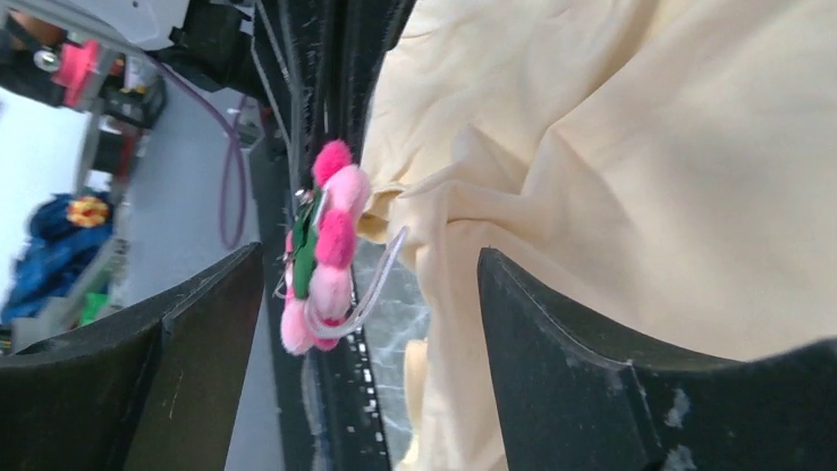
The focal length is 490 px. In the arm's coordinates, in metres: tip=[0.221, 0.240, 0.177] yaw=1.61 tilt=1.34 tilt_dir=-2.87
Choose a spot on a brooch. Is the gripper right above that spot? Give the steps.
Brooch: pixel (327, 254)
Spot straight below the gripper: (368, 258)
Offset right in the picture ~ 0.000 m
Offset up in the picture ~ -0.002 m
Picture right, in the arm's axes = (cos(yaw), sin(yaw)) = (cos(1.61), sin(1.61)) = (-0.039, 0.999)
Picture up, in the arm's axes = (-sin(yaw), cos(yaw)) = (-0.999, -0.039)
Move = offset right * picture right + offset up * picture up = 0.000 * (-0.039, 0.999) + (-0.002) * (-0.999, -0.039) = (0.002, 0.000) m
Target = tip + move = (0.221, 0.240) + (0.002, 0.000) = (0.223, 0.240) m
Length of the move = sqrt(0.002**2 + 0.000**2) = 0.002 m
Lined up (within 0.02 m)? 0.002 < 0.02, so yes
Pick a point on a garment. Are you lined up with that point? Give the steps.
Garment: pixel (635, 97)
Spot straight below the gripper: (368, 258)
Offset right in the picture ~ 0.041 m
Offset up in the picture ~ 0.109 m
Picture right, in the arm's axes = (cos(yaw), sin(yaw)) = (cos(1.61), sin(1.61)) = (-0.039, 0.999)
Picture up, in the arm's axes = (-sin(yaw), cos(yaw)) = (-0.999, -0.039)
Move = offset right * picture right + offset up * picture up = 0.041 * (-0.039, 0.999) + 0.109 * (-0.999, -0.039) = (-0.110, 0.037) m
Target = tip + move = (0.221, 0.240) + (-0.110, 0.037) = (0.111, 0.277) m
Length of the move = sqrt((-0.110)**2 + 0.037**2) = 0.116 m
Lined up (within 0.02 m)? 0.116 >= 0.02, so no
